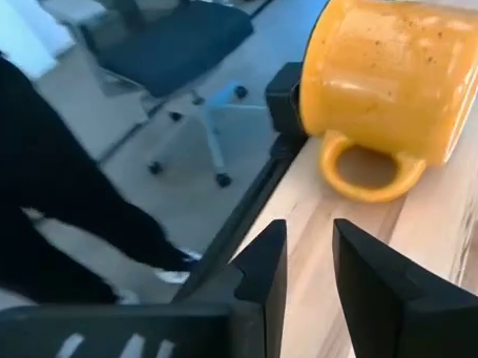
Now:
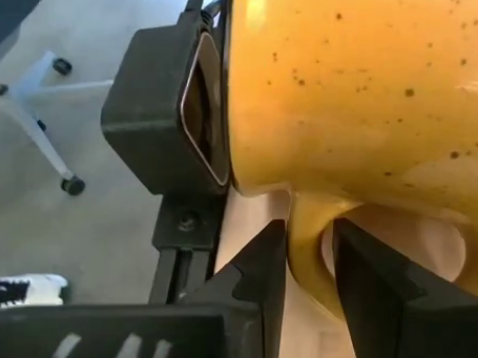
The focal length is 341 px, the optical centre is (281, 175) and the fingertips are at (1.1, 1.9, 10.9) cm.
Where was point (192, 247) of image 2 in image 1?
[283, 157]
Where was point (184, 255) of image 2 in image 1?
[278, 161]
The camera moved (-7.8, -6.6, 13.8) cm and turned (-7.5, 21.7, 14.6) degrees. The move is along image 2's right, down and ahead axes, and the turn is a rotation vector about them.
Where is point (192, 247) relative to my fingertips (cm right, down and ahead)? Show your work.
In image 1: (283, 157)
Lens distortion: small
With the camera's turn undone = (283, 157) rotated by (7.5, -21.7, -14.6) degrees = (136, 126)
Disparity in y = 126 - 247 = -121 px
Pixels from centre = 126 - 175 = -49 px
Depth = (focal length * move down - pixels from centre * move ahead) / disparity = (341 * (-6.6) - (-49) * 13.8) / (-121) = (-2250.6 - (-676.2)) / (-121) = -1574.4 / (-121) = 13.0 cm
Right of the camera = (x - centre x) * depth / focal length = (192 - 281) * 13.0 / 341 = -3.4 cm
Down from the camera = (y - centre y) * depth / focal length = (247 - 175) * 13.0 / 341 = 2.7 cm
Offset = (right, down, depth) - fingertips = (-3.4, 2.7, 13.0) - (1.1, 1.9, 10.9) = (-4.5, 0.8, 2.1) cm
Between the fingers? no
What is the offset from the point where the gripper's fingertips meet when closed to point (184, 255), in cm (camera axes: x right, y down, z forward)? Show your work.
In image 1: (278, 161)
Lens distortion: small
With the camera's turn undone = (278, 161) rotated by (7.5, -21.7, -14.6) degrees = (132, 132)
Disparity in y = 132 - 255 = -123 px
Pixels from centre = 132 - 175 = -43 px
Depth = (focal length * move down - pixels from centre * move ahead) / disparity = (341 * (-6.6) - (-43) * 13.8) / (-123) = (-2250.6 - (-593.4)) / (-123) = -1657.2 / (-123) = 13.5 cm
Right of the camera = (x - centre x) * depth / focal length = (184 - 281) * 13.5 / 341 = -3.8 cm
Down from the camera = (y - centre y) * depth / focal length = (255 - 175) * 13.5 / 341 = 3.2 cm
Offset = (right, down, depth) - fingertips = (-3.8, 3.2, 13.5) - (1.1, 1.9, 10.9) = (-4.9, 1.3, 2.6) cm
Between the fingers? no
